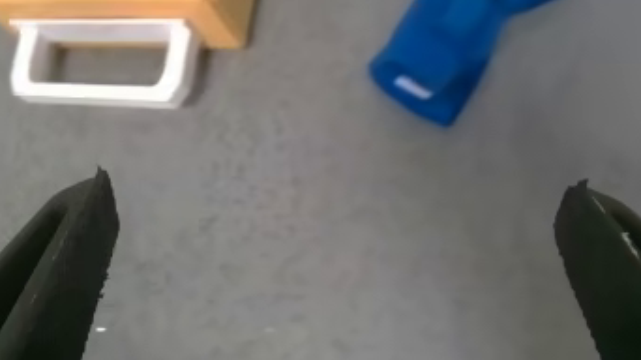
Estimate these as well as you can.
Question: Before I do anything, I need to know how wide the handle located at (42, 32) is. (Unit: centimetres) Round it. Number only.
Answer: 6

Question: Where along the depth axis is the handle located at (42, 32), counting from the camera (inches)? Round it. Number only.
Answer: 18

